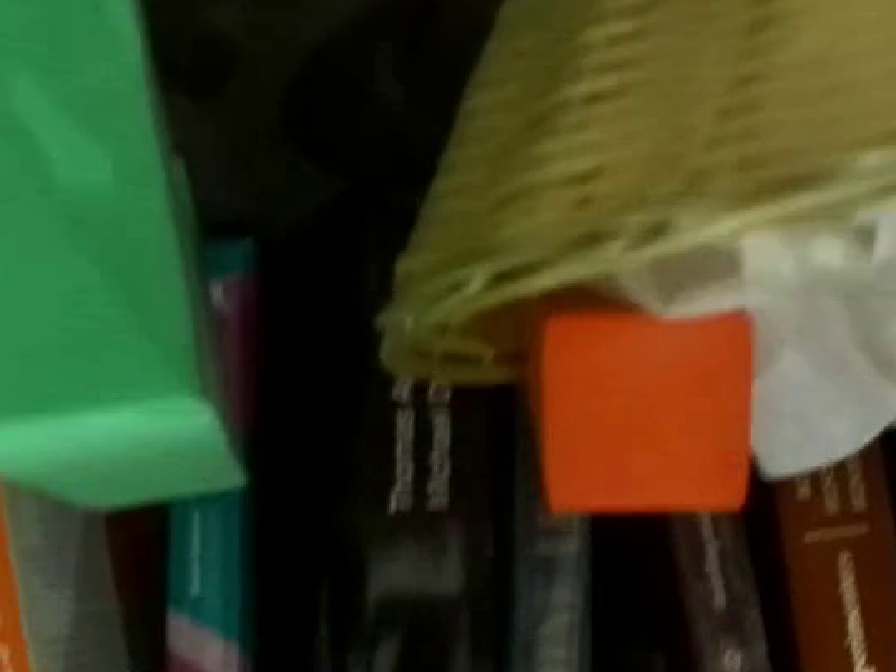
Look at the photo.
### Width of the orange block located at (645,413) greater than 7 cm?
No.

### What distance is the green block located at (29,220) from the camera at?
15.5 cm.

